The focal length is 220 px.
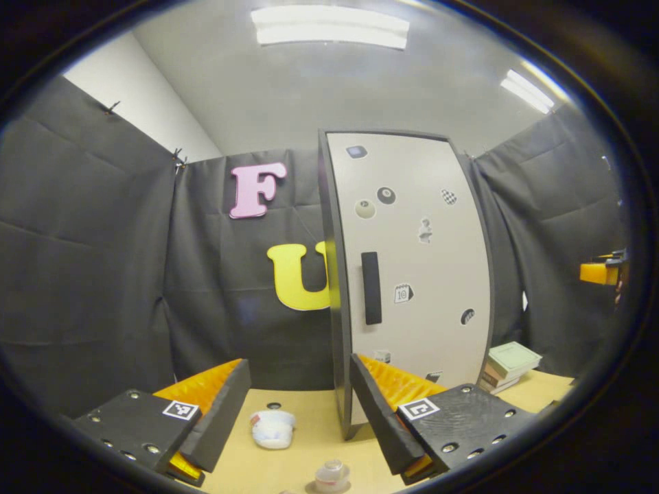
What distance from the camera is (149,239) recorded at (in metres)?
0.769

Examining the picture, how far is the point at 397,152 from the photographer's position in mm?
514

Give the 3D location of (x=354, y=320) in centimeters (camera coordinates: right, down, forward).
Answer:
(5.4, 16.8, 42.0)

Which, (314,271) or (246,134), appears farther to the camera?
(246,134)

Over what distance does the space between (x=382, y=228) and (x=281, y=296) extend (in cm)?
64.0

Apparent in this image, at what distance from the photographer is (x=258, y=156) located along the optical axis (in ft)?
3.671

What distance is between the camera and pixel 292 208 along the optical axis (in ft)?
3.462

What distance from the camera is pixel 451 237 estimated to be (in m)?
0.465

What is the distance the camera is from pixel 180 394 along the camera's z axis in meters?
0.070

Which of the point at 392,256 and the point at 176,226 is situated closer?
the point at 392,256

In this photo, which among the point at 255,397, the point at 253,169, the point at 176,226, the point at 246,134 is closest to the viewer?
the point at 255,397

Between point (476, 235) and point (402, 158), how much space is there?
0.293 meters

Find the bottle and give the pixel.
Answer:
(331, 475)

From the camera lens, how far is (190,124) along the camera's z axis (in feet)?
5.345

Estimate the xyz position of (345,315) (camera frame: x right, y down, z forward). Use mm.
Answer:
(36, 158, 424)

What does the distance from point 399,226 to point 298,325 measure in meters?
0.701

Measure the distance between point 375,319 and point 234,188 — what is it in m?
1.020

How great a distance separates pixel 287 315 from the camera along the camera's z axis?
922 millimetres
